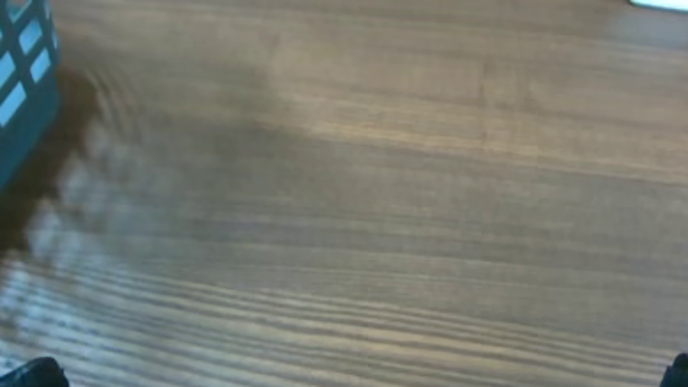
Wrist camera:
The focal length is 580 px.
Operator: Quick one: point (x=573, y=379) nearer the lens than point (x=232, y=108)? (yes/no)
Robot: yes
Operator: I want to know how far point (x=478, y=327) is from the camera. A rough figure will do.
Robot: Somewhere near 32cm.
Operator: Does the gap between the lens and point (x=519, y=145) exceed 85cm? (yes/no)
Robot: no
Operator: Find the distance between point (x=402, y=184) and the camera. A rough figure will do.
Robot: About 38cm.
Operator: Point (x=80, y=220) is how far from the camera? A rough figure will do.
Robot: Close to 35cm.
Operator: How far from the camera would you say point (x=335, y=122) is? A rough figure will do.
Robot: Estimated at 40cm.
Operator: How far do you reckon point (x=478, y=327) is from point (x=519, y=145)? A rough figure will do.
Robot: They're about 15cm apart.
